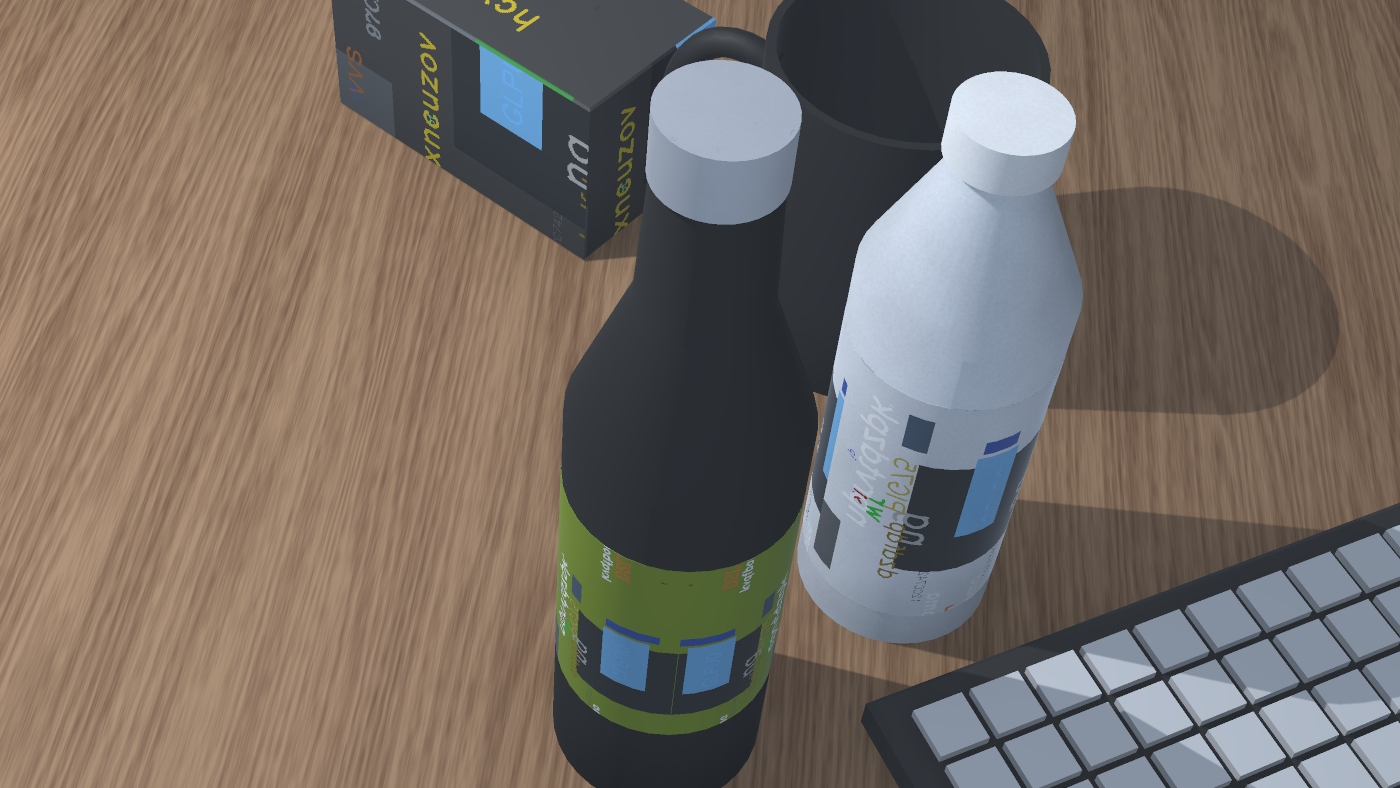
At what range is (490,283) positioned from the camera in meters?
0.650

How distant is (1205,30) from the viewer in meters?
0.773

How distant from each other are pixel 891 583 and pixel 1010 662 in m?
0.043

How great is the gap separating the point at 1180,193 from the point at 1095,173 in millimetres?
33

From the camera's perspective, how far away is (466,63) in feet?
2.086

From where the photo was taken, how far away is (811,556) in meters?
0.565

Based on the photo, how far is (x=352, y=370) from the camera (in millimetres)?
620

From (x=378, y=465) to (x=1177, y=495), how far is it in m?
0.259

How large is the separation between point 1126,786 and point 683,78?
0.846 feet

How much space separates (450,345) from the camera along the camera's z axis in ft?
2.067

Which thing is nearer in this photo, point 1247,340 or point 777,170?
point 777,170

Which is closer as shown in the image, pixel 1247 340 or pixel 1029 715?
pixel 1029 715

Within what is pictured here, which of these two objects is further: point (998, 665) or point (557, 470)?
point (557, 470)

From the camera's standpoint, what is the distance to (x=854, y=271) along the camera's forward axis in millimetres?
489

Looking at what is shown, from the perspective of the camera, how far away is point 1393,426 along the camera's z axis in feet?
2.098

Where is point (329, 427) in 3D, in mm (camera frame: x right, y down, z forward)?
(-119, 11, 604)

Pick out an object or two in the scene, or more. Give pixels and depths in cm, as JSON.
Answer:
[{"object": "box", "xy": [520, 97], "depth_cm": 62.7}]

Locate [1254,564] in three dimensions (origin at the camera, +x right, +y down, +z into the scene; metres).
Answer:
(0.171, 0.053, 0.579)
